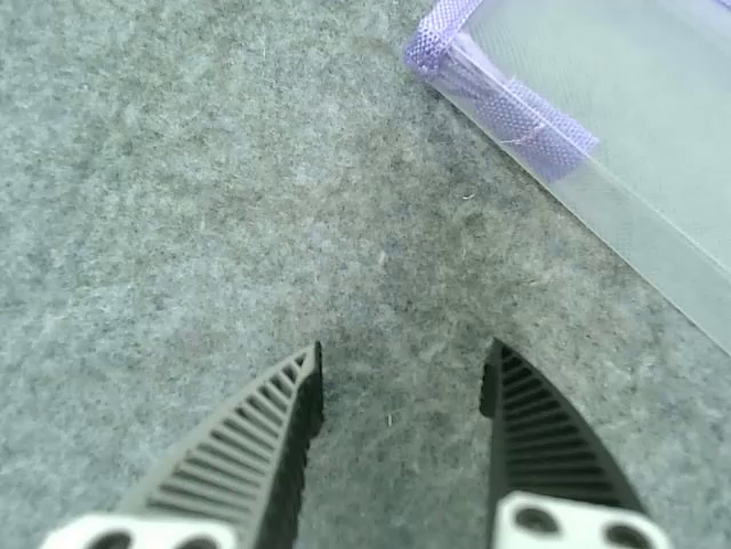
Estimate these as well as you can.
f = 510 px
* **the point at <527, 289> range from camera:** 6.9 in
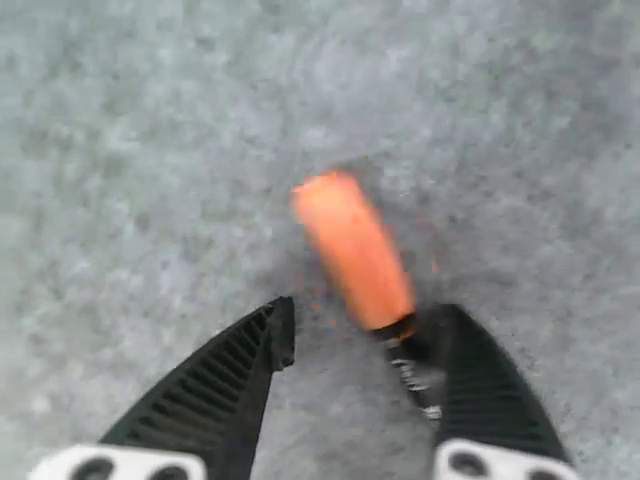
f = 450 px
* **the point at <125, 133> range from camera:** 4.1 in
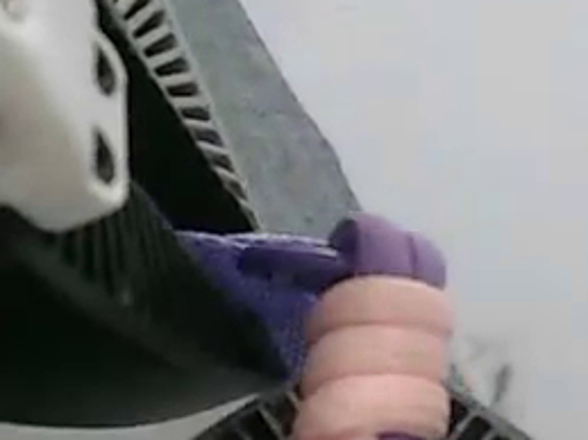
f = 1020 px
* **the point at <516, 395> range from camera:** 22.2 in
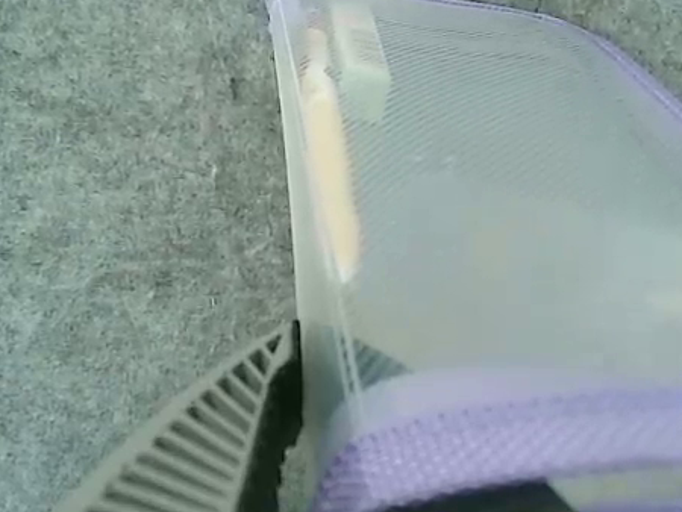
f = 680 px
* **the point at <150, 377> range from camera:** 10.2 in
